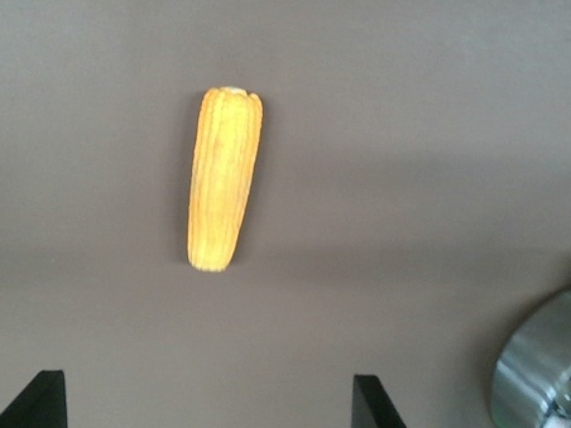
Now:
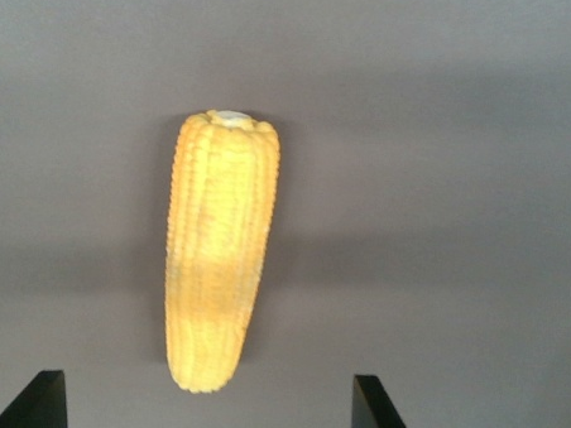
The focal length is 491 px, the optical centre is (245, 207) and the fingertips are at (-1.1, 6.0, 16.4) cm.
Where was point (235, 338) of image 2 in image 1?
[233, 230]
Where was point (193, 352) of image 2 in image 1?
[206, 237]
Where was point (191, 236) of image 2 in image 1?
[209, 157]
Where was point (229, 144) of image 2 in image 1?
[233, 101]
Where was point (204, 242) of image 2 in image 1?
[217, 161]
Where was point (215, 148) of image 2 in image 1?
[225, 103]
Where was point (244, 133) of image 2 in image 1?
[242, 96]
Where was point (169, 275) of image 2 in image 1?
[194, 186]
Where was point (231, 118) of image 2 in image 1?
[235, 89]
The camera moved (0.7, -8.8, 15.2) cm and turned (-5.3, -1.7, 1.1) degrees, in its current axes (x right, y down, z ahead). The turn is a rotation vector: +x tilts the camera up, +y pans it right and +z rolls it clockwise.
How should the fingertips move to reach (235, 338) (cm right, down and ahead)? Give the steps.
Match in image 1: (233, 230)
Lens distortion: small
Without the rotation = (233, 230) rotated by (5.3, 1.7, -1.1) degrees = (248, 185)
Parallax in y = 185 − 338 = -153 px
Pixels from centre = 185 − 207 = -22 px
Depth = (focal length × move down − pixels from centre × move ahead) / parallax = (491 × (-8.8) − (-22) × 15.2) / (-153) = (-4320.8 − (-334.4)) / (-153) = -3986.4 / (-153) = 26.1 cm
Right of the camera = (x − centre x) × depth / focal length = (235 − 245) × 26.1 / 491 = -0.5 cm
Down from the camera = (y − centre y) × depth / focal length = (338 − 207) × 26.1 / 491 = 7.0 cm
From the fingertips = (right, down, depth) − fingertips = (-0.5, 7.0, 26.1) − (-1.1, 6.0, 16.4) = (0.6, 1.0, 9.7) cm
Between the fingers? no
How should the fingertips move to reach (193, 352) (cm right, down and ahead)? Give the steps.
Match in image 1: (206, 237)
Lens distortion: small
Without the rotation = (206, 237) rotated by (5.3, 1.7, -1.1) degrees = (221, 192)
Parallax in y = 192 − 352 = -160 px
Pixels from centre = 192 − 207 = -15 px
Depth = (focal length × move down − pixels from centre × move ahead) / parallax = (491 × (-8.8) − (-15) × 15.2) / (-160) = (-4320.8 − (-228)) / (-160) = -4092.8 / (-160) = 25.6 cm
Right of the camera = (x − centre x) × depth / focal length = (193 − 245) × 25.6 / 491 = -2.7 cm
Down from the camera = (y − centre y) × depth / focal length = (352 − 207) × 25.6 / 491 = 7.6 cm
From the fingertips = (right, down, depth) − fingertips = (-2.7, 7.6, 25.6) − (-1.1, 6.0, 16.4) = (-1.6, 1.6, 9.2) cm
Between the fingers? no
